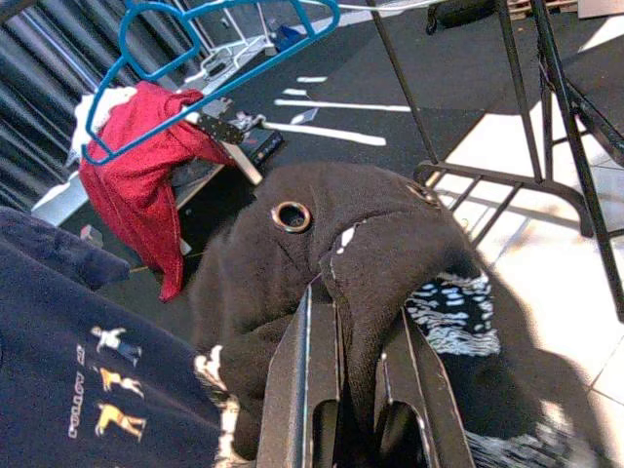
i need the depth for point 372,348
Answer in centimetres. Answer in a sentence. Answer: The estimated depth of point 372,348 from the camera is 7.4 cm.
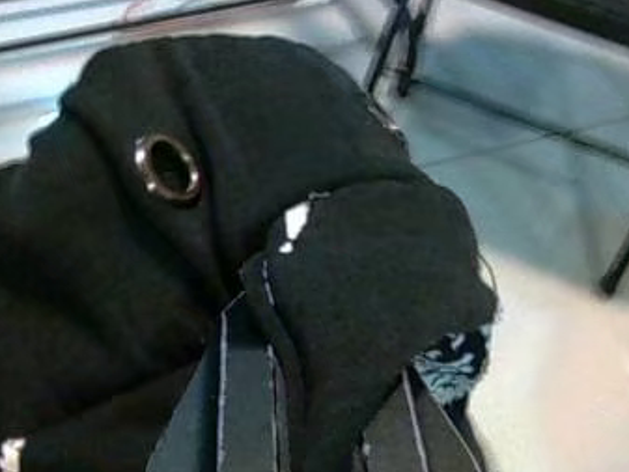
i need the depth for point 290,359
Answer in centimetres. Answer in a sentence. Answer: The estimated depth of point 290,359 from the camera is 8.3 cm.
